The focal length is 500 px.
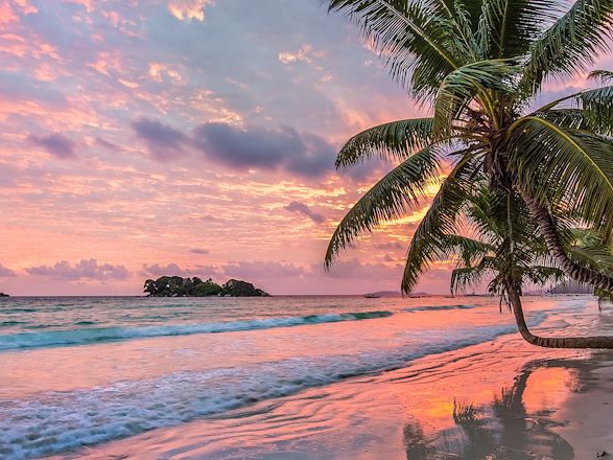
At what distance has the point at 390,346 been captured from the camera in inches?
614

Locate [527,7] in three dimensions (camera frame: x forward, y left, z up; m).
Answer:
(7.12, -3.26, 3.27)

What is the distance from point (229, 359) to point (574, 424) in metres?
9.82

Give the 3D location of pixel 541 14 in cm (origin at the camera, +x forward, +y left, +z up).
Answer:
(711, -347, 318)

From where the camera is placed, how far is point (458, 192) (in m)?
8.24

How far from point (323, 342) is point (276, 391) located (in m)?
8.80

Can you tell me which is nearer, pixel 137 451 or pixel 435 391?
pixel 137 451

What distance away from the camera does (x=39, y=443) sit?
621 cm

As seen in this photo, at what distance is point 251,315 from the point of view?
40.6 meters

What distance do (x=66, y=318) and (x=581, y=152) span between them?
120ft

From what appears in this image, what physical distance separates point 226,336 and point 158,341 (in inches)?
110

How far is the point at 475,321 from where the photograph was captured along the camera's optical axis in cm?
2749

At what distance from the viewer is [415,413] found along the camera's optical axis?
647 centimetres

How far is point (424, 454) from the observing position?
15.5 ft

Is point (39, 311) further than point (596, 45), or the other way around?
point (39, 311)

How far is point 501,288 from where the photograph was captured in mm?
9650

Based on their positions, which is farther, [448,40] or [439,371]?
[439,371]

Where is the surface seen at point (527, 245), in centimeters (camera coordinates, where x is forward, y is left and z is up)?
(953, -437, -30)

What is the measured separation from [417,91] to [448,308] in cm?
4583

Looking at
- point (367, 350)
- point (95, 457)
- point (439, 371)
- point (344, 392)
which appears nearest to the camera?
point (95, 457)

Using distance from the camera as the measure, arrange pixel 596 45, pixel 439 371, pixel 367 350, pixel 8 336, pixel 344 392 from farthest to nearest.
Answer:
pixel 8 336
pixel 367 350
pixel 439 371
pixel 344 392
pixel 596 45

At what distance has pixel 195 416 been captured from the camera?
290 inches

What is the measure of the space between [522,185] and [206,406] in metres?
5.70
